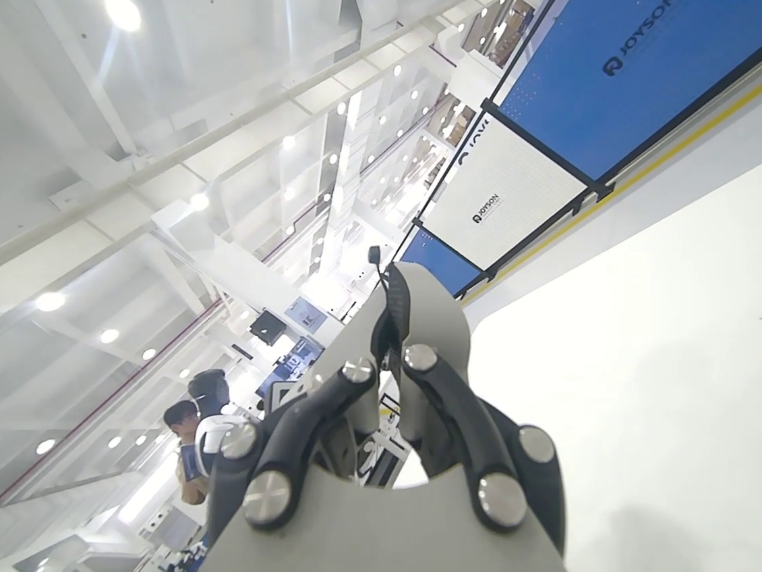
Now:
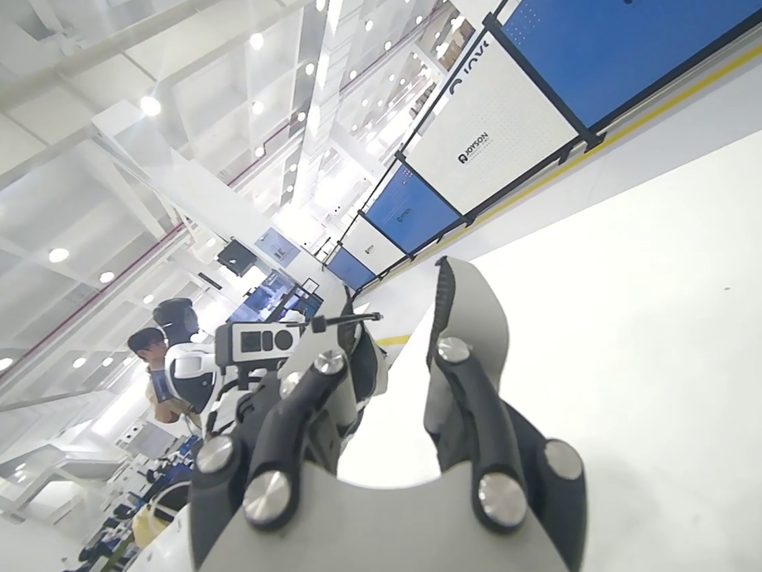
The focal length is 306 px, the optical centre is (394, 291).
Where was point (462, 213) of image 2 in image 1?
[483, 268]
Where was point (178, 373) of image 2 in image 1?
[207, 448]
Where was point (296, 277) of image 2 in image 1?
[323, 343]
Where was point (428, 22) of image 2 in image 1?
[434, 111]
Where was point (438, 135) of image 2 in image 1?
[451, 200]
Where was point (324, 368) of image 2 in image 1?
moved
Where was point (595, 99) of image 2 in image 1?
[599, 154]
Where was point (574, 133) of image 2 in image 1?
[583, 186]
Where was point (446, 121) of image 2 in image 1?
[458, 188]
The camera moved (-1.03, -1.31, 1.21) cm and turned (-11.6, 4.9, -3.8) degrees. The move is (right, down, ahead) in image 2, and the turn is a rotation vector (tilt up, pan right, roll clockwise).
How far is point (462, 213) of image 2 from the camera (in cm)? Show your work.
In image 1: (483, 268)
Lens distortion: small
With the camera's turn undone = (483, 268) rotated by (11.6, -4.9, 3.8) degrees = (461, 210)
Shift in y = 210 - 213 = -3 px, too small to triangulate
Depth by eye ≈ 334.6 cm
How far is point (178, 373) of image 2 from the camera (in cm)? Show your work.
In image 1: (207, 448)
Lens distortion: small
With the camera's turn undone = (207, 448) rotated by (11.6, -4.9, 3.8) degrees = (177, 370)
Shift in y = 370 - 373 = -3 px, too small to triangulate
Depth by eye ≈ 153.7 cm
